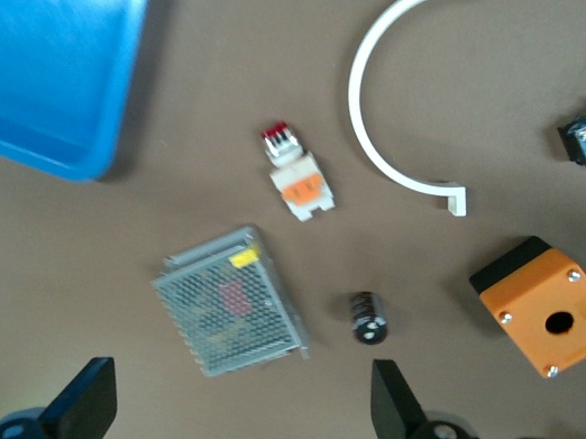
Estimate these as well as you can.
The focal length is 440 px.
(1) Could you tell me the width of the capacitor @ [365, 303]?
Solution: Probably around 3 cm.
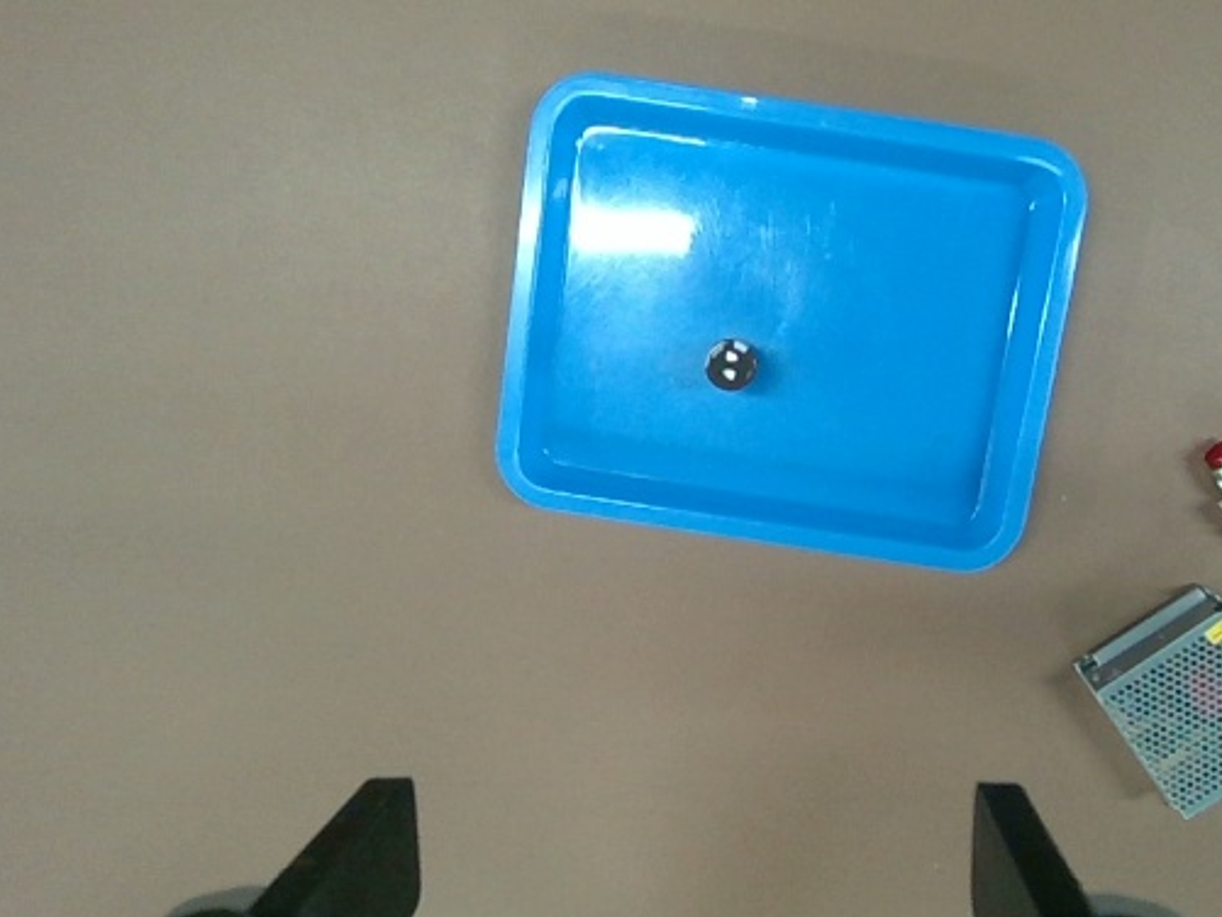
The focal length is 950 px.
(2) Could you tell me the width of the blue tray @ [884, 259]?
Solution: Probably around 33 cm.
